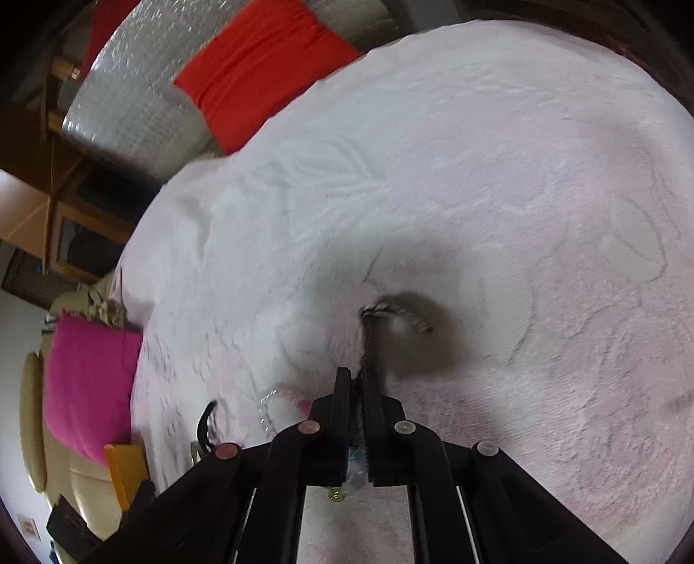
Estimate the camera's range to the surface at 257,119. Report lengths in cm. Reply in plain English.
Looks like 47cm.
Where along the depth axis is the surface at 302,146, counting from the camera? Report lengths in cm. Reply in plain English.
It's roughly 27cm from the lens.
Which object has the greater depth, the surface at 491,332 or the surface at 204,228? Reply in plain English.
That's the surface at 204,228.
From the camera, how far is the surface at 290,180? Report lengths in cm. Reply in plain English.
25cm or so.
At what distance from the camera does the surface at 206,227 appear? Report lengths in cm. Reply in plain English.
Roughly 36cm from the viewpoint.
Tell me the distance between the camera and the surface at 580,329. Report lengths in cm. Reply in plain English.
Depth: 9cm.
what's the real distance the surface at 302,146 to the surface at 290,180
Report lengths in cm. Reply in plain English.
Around 6cm.
